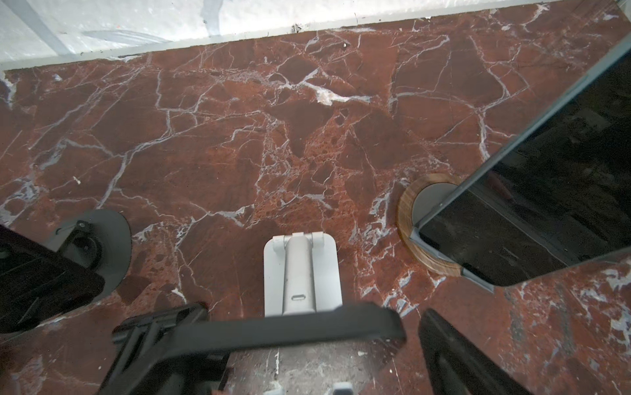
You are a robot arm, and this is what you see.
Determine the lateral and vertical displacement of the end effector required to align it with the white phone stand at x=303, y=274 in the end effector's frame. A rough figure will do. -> 0.01 m to the left, 0.03 m down.
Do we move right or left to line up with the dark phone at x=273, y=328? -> Left.
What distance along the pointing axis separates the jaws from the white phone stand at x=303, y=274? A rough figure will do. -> 0.06 m.
